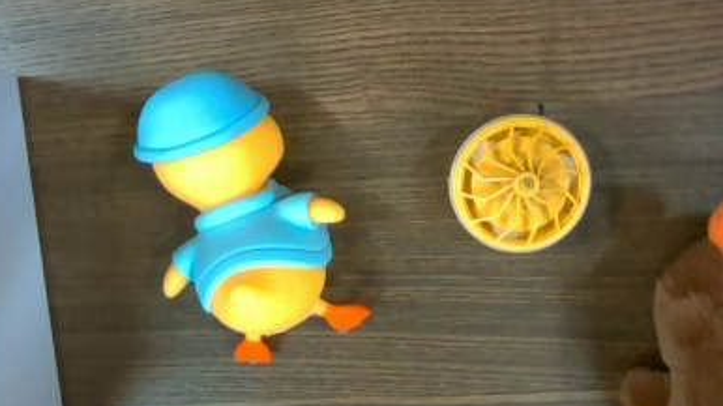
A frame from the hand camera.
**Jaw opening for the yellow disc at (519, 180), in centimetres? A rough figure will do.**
5

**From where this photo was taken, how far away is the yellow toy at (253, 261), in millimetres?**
218

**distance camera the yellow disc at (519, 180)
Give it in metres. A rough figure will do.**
0.22

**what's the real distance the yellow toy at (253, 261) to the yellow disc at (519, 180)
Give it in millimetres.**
101

